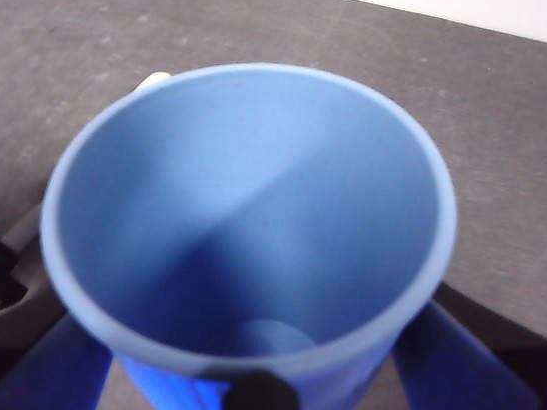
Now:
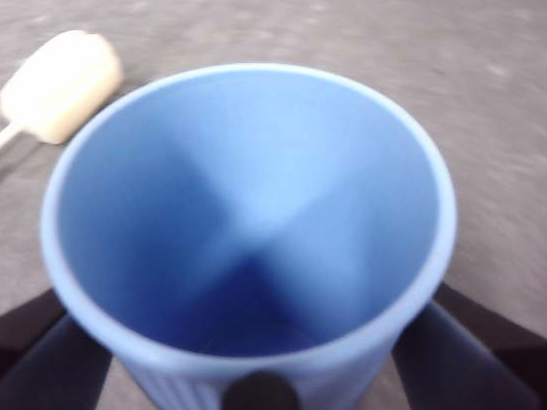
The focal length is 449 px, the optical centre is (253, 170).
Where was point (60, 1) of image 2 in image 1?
[118, 26]
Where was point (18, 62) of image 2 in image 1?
[99, 76]
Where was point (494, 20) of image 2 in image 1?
[425, 94]
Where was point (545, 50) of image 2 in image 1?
[451, 120]
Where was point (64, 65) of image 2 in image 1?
hidden
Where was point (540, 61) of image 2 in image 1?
[447, 127]
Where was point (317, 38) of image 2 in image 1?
hidden
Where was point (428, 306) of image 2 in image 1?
on the gripper
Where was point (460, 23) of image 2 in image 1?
[404, 93]
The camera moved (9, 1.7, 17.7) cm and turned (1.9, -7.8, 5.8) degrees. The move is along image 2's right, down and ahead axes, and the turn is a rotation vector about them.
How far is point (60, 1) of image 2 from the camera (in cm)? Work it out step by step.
In image 1: (118, 26)
Lens distortion: small
With the camera's turn undone = (118, 26) rotated by (-1.9, 7.8, -5.8) degrees = (171, 57)
Disparity in x = 171 − 60 = 111 px
Pixels from centre = 171 − 253 = -82 px
Depth = (focal length × move right − pixels from centre × move ahead) / disparity = (449 × 9 − (-82) × 17.7) / 111 = (4041 − (-1451.4)) / 111 = 5492.4 / 111 = 49.5 cm
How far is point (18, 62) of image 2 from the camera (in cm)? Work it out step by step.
In image 1: (99, 76)
Lens distortion: small
With the camera's turn undone = (99, 76) rotated by (-1.9, 7.8, -5.8) degrees = (158, 107)
Disparity in x = 158 − 18 = 140 px
Pixels from centre = 158 − 253 = -95 px
Depth = (focal length × move right − pixels from centre × move ahead) / disparity = (449 × 9 − (-95) × 17.7) / 140 = (4041 − (-1681.5)) / 140 = 5722.5 / 140 = 40.9 cm
